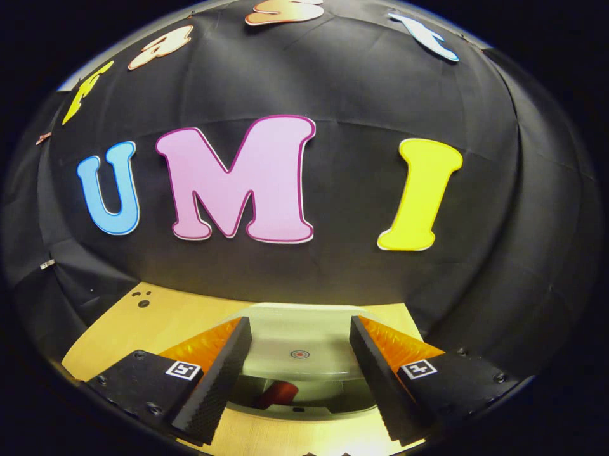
farther from camera: point (231,223) or point (233,339)?
Options: point (231,223) | point (233,339)
=> point (231,223)
Depth to point (289,268), please.
Options: 80.3 centimeters | 127.3 centimeters | 50.6 centimeters | 31.9 centimeters
=> 50.6 centimeters
What depth would a depth sensor at the camera report for point (269,92)?
Options: 51.9 centimeters | 29.9 centimeters | 90.2 centimeters | 17.2 centimeters
=> 29.9 centimeters
Farther one, point (389,233) or point (392,158)?
Options: point (389,233) | point (392,158)
=> point (389,233)
